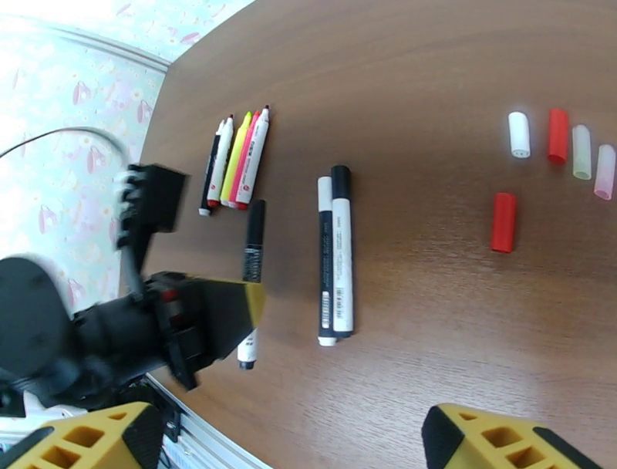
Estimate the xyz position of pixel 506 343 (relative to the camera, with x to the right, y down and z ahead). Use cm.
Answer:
(13.7, 5.7, 17.8)

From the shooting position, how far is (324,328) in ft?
0.866

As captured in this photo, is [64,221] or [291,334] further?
[64,221]

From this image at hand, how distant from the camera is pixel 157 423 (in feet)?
0.277

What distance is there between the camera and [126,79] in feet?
2.140

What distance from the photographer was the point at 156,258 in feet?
1.716

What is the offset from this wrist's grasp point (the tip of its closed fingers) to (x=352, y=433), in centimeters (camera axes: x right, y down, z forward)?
(4.2, 10.1, 15.5)

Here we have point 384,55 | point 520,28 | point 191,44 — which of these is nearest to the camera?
point 520,28

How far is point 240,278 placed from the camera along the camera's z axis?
0.361 meters

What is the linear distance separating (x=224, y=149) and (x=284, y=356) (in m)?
0.265

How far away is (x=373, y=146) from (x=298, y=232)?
10.7 cm

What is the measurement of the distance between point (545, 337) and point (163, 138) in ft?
2.237

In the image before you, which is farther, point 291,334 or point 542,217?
point 291,334

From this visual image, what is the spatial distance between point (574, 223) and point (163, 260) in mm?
534

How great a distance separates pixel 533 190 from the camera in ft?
0.573

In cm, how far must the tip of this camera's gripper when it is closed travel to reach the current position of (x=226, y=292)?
14.7

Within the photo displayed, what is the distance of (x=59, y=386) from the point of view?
145mm

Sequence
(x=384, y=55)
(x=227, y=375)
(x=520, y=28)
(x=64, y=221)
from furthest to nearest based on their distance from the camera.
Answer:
1. (x=64, y=221)
2. (x=227, y=375)
3. (x=384, y=55)
4. (x=520, y=28)

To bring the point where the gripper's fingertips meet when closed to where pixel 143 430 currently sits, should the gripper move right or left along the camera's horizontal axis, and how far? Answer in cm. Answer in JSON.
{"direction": "left", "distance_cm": 4.7}

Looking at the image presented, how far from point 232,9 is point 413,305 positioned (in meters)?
0.668

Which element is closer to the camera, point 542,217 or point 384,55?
point 542,217

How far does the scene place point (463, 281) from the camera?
0.676 ft

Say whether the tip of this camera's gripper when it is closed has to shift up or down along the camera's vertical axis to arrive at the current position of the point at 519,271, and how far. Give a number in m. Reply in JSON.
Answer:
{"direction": "up", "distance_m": 0.039}

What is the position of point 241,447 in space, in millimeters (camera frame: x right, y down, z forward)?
(-71, 224, 332)

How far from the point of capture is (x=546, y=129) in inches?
6.53

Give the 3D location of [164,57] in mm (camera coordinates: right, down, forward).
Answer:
(-368, -540, 687)

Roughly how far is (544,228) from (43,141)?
0.875 meters
